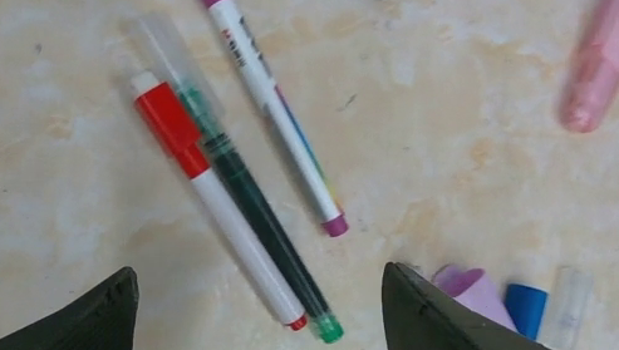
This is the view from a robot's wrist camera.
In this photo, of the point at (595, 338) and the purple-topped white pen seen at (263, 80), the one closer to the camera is the purple-topped white pen seen at (263, 80).
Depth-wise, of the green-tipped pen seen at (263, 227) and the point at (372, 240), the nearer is the green-tipped pen seen at (263, 227).
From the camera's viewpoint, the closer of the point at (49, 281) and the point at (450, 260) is the point at (49, 281).
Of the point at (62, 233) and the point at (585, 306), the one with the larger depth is the point at (585, 306).
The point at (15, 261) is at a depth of 17.1 centimeters.
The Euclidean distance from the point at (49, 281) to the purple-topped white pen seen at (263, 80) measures 10.5 centimeters.
